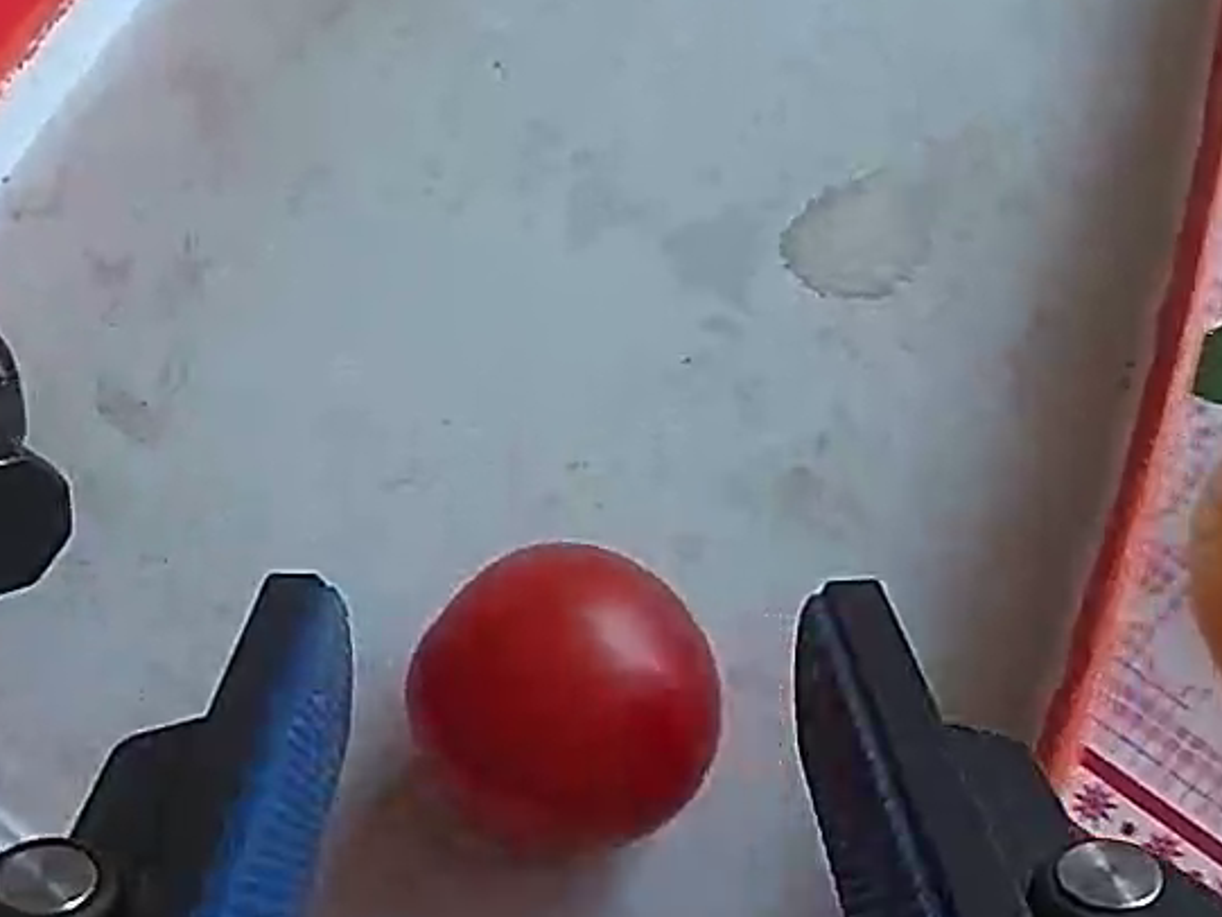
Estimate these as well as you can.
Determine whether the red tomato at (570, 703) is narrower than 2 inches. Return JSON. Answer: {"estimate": true}
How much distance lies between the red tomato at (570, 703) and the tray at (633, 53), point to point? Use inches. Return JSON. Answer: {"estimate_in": 4.5}
